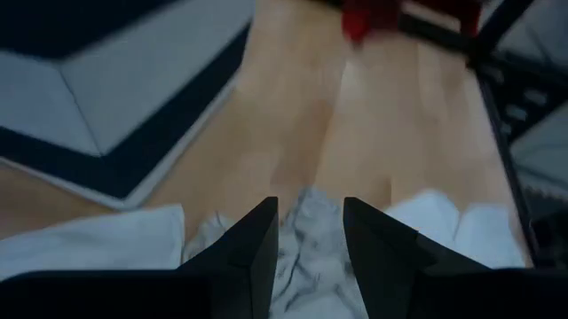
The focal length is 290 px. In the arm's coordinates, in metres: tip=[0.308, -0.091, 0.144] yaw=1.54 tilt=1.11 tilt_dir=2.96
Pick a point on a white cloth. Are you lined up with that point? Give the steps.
White cloth: pixel (125, 240)
Where the gripper would land if it went straight down: (246, 310)
Offset right in the image ≈ -0.094 m
Offset up in the image ≈ 0.037 m
Image right, in the arm's axes = (cos(yaw), sin(yaw)) = (cos(1.54), sin(1.54)) = (0.031, 1.000)
Image up, in the arm's axes = (-sin(yaw), cos(yaw)) = (-1.000, 0.031)
Move = offset right * image right + offset up * image up = -0.094 * (0.031, 1.000) + 0.037 * (-1.000, 0.031) = (-0.040, -0.093) m
Goal = tip + move = (0.308, -0.091) + (-0.040, -0.093) = (0.268, -0.184) m
Distance to move = sqrt((-0.040)^2 + (-0.093)^2) = 0.101 m
Lined up (within 0.02 m)? 0.101 >= 0.02, so no
